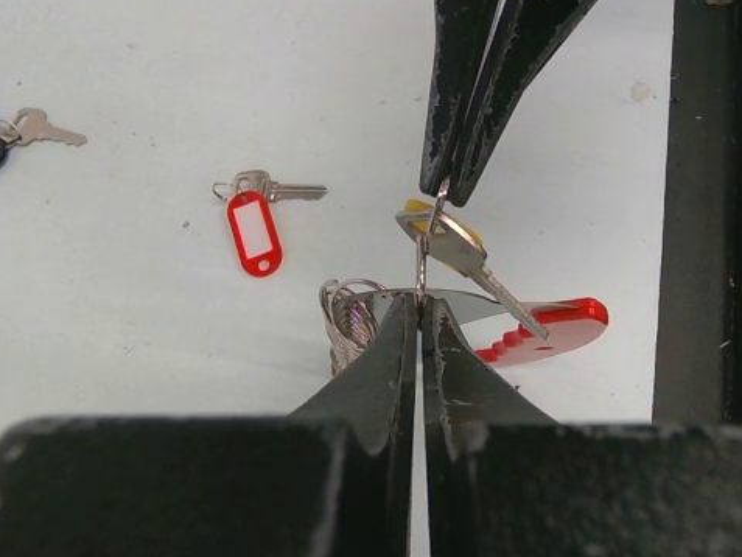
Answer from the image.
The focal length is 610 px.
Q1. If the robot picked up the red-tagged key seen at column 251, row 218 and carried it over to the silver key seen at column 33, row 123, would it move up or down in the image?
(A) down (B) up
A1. B

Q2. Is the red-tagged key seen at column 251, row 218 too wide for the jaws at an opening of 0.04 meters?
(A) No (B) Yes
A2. A

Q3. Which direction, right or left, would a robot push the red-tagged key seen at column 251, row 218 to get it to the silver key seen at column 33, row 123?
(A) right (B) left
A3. B

